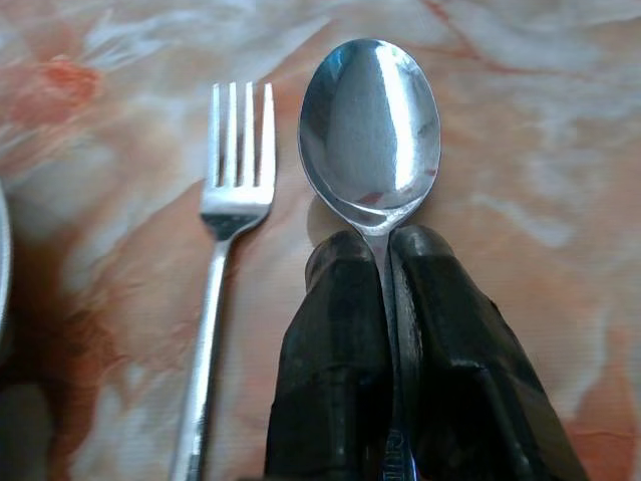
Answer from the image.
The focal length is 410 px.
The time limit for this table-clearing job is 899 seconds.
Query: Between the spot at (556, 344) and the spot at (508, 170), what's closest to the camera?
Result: the spot at (556, 344)
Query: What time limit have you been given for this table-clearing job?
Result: 899 seconds
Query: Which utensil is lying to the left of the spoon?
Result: The fork is lying to the left of the spoon.
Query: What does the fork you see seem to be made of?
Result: Shiny metal
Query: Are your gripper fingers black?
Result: Yes, your gripper fingers are black.
